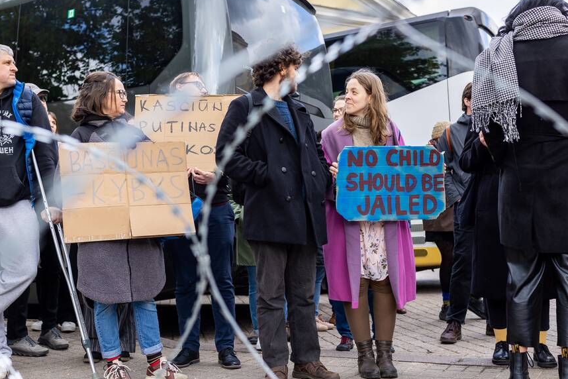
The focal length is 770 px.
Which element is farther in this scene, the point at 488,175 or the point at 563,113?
the point at 488,175

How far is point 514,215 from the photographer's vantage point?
398 centimetres

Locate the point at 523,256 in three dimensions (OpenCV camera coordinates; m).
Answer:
(1.24, 0.34, 4.00)

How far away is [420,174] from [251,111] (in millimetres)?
1183

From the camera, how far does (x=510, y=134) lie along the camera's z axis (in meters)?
3.85

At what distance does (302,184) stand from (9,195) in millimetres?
1839

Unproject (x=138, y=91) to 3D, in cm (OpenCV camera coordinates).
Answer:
(-127, -85, 662)

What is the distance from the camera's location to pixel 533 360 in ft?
16.1

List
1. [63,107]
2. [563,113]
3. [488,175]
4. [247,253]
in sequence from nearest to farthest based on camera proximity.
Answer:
1. [563,113]
2. [488,175]
3. [247,253]
4. [63,107]

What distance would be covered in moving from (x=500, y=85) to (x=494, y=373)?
73.1 inches

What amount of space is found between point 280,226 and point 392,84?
693cm

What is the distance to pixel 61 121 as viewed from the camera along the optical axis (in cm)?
740

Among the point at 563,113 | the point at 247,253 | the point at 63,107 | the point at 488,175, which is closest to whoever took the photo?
the point at 563,113

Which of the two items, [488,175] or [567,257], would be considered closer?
[567,257]

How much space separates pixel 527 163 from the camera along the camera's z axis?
3.92 metres

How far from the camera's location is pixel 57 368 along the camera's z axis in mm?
5164

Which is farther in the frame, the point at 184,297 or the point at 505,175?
the point at 184,297

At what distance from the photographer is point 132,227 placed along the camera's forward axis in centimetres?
435

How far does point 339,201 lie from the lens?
4.72 meters

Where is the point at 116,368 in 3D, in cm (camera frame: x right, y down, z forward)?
(-97, 103, 444)

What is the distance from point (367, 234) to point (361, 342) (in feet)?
2.20

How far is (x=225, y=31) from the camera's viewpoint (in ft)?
20.9

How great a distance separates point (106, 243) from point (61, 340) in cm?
184
